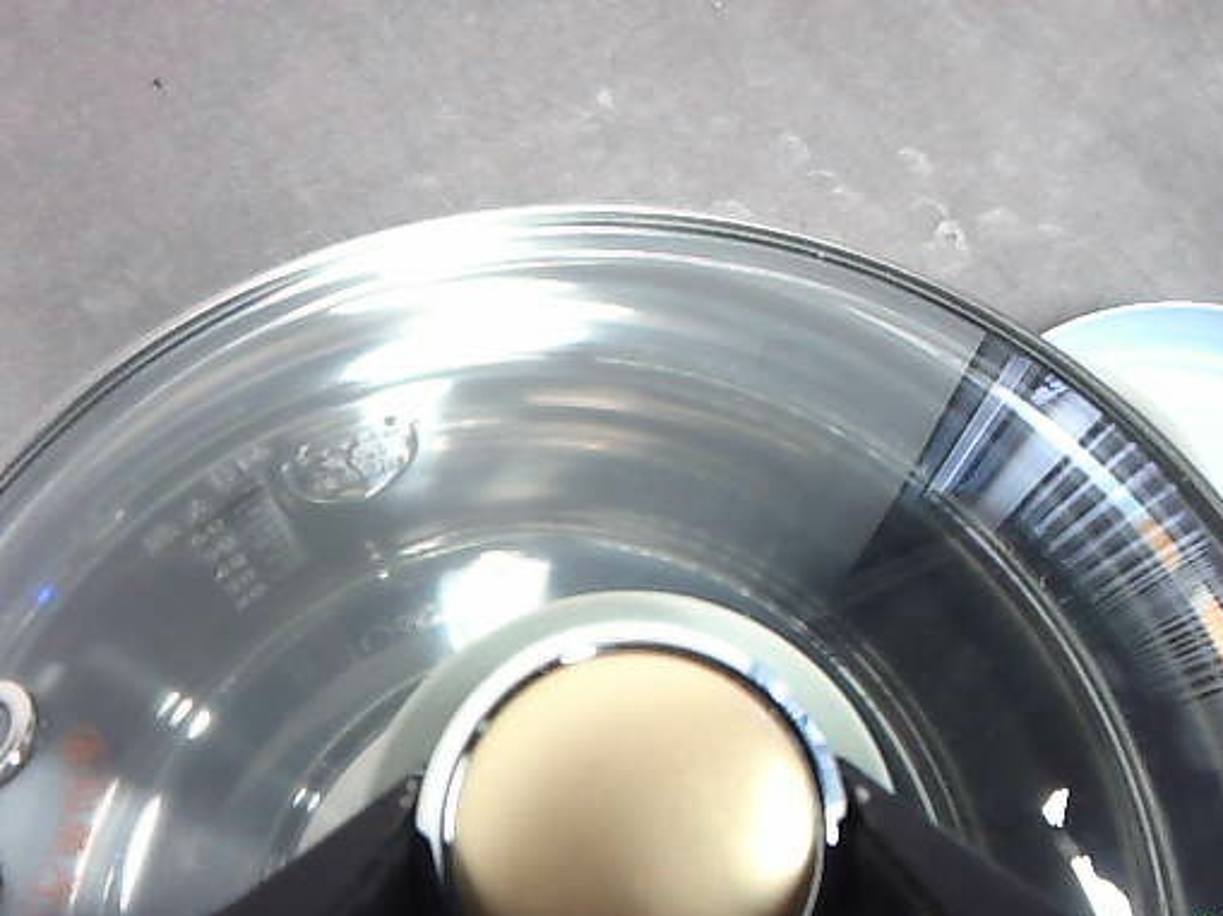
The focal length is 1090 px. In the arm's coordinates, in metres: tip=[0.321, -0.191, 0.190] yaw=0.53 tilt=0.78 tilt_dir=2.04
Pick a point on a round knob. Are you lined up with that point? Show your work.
Round knob: pixel (640, 811)
Where the gripper would land, going straight down: (632, 799)
Offset right in the picture ~ -0.001 m
Offset up in the picture ~ -0.008 m
Picture right, in the arm's axes = (cos(yaw), sin(yaw)) = (cos(0.53), sin(0.53)) = (0.863, 0.506)
Picture up, in the arm's axes = (-sin(yaw), cos(yaw)) = (-0.506, 0.863)
Move = offset right * picture right + offset up * picture up = -0.001 * (0.863, 0.506) + (-0.008) * (-0.506, 0.863) = (0.003, -0.007) m
Goal = tip + move = (0.321, -0.191) + (0.003, -0.007) = (0.324, -0.198) m
Length of the move = sqrt(0.003**2 + (-0.007)**2) = 0.008 m
Lined up (within 0.02 m)? 0.008 < 0.02, so yes
